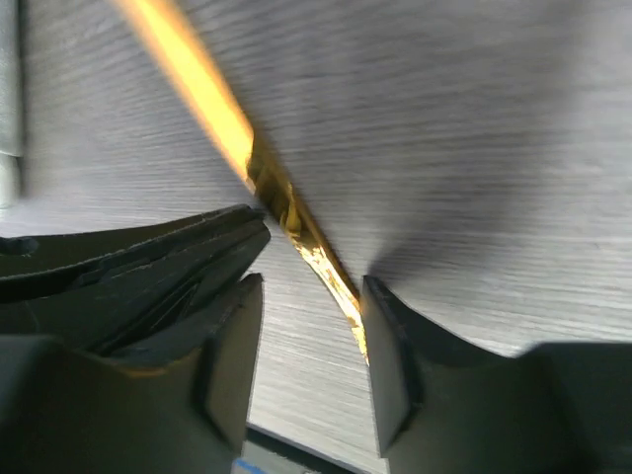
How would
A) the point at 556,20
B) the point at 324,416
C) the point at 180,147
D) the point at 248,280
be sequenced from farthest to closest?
the point at 324,416
the point at 180,147
the point at 248,280
the point at 556,20

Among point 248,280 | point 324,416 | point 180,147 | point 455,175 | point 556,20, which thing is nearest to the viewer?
point 556,20

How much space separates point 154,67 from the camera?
0.139 m

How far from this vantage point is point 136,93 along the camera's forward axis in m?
0.152

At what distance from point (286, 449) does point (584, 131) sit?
326 mm

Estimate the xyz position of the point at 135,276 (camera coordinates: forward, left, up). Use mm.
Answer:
(102, 48, -11)

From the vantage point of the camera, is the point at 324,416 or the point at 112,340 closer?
the point at 112,340

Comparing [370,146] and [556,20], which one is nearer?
[556,20]

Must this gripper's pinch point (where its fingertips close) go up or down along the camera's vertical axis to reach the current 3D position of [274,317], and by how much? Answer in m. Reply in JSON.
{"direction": "down", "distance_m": 0.024}

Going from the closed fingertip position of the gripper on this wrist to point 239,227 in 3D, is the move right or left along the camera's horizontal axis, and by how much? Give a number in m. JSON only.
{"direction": "left", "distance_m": 0.025}

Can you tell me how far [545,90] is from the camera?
8.6 cm

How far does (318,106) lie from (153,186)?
0.104 m

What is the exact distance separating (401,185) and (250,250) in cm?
6.1

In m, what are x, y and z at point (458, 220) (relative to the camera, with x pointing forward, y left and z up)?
(0.116, -0.043, 0.005)

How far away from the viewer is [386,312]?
0.101 m

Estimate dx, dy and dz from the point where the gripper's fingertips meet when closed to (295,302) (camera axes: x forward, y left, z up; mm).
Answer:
(33, 7, -13)

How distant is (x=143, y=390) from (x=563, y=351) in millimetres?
48

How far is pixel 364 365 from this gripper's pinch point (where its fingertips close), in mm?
63

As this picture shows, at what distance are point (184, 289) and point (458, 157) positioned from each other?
87 mm

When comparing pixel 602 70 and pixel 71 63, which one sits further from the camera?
pixel 71 63

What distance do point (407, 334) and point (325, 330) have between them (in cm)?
10.2

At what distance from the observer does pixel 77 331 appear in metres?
0.084

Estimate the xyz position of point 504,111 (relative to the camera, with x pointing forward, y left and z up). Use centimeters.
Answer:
(9.3, -4.5, 3.0)

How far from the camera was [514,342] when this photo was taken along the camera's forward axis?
133 mm

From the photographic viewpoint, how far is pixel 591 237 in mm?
100

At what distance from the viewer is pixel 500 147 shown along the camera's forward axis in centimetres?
9.8

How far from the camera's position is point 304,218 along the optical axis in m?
0.146
